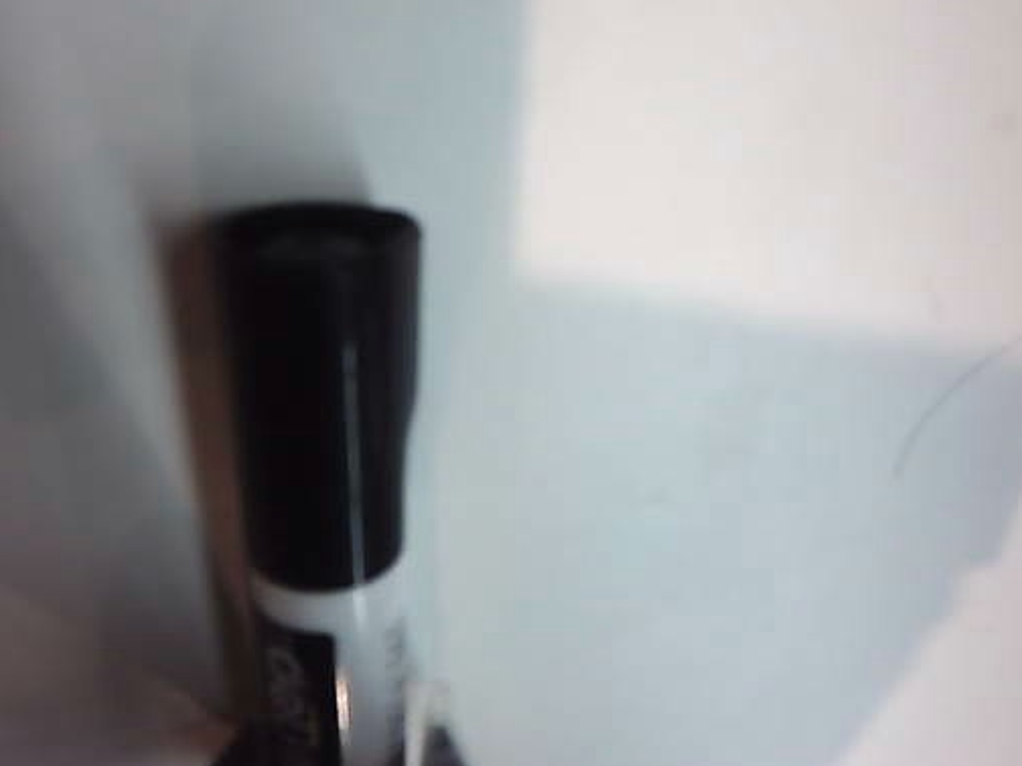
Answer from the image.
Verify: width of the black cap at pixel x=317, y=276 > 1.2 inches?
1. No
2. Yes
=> 1
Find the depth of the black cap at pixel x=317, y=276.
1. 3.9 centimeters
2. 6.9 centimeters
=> 2
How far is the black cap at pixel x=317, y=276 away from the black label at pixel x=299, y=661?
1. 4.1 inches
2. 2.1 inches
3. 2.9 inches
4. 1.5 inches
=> 4
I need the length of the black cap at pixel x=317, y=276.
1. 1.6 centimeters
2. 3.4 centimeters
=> 2
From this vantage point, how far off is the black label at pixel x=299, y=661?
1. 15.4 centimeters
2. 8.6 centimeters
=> 2
